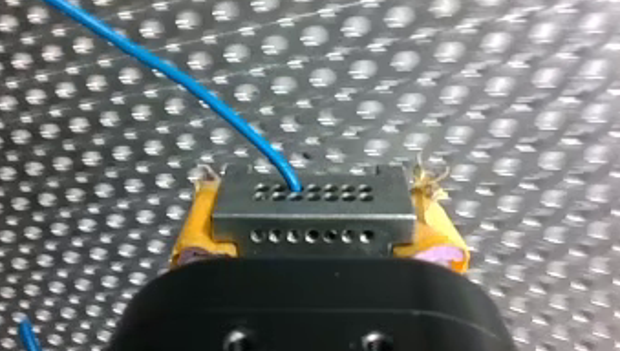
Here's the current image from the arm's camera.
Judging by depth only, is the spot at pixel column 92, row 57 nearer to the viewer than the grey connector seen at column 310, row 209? no
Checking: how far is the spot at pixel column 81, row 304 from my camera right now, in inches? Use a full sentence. The depth of the spot at pixel column 81, row 304 is 14.3 inches.
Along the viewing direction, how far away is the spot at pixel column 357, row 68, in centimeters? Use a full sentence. The estimated depth of the spot at pixel column 357, row 68 from the camera is 26.0 centimeters.
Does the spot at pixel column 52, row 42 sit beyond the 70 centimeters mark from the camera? no
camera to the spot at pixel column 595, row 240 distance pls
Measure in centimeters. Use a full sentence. The distance from the camera to the spot at pixel column 595, row 240 is 27.2 centimeters.
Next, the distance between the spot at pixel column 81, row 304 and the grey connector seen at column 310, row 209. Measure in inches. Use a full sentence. distance from the spot at pixel column 81, row 304 to the grey connector seen at column 310, row 209 is roughly 11.7 inches
